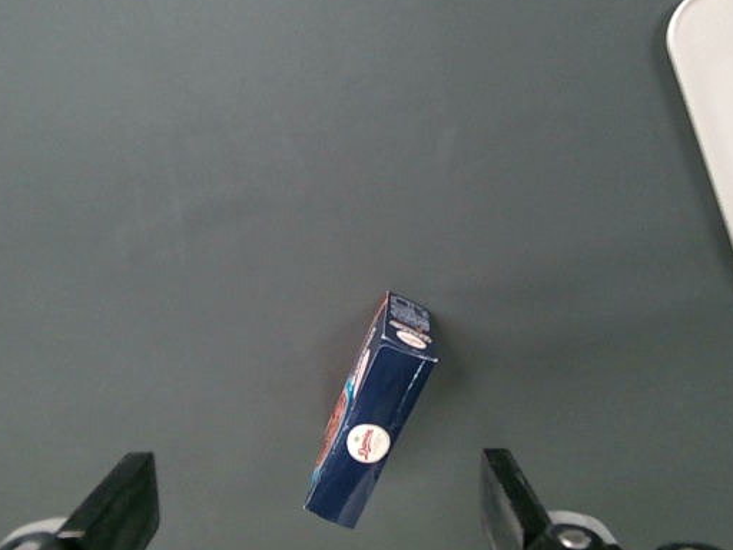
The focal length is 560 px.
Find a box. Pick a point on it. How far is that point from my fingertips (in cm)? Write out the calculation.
Where the fingertips would meet: pixel (313, 450), depth ≈ 16.3 cm
Box: pixel (397, 358), depth ≈ 38.0 cm
Forward = object depth - fingertip depth = 38.0 - 16.3 = 21.7 cm
Right of the fingertips ≈ 4.1 cm
Down from the fingertips ≈ 0.6 cm
Distance = √(forward² + right² + down²) = √(21.7² + 4.1² + 0.6²) = 22.1 cm
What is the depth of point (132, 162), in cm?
49.3
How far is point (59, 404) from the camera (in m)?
0.55
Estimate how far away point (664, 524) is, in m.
0.54
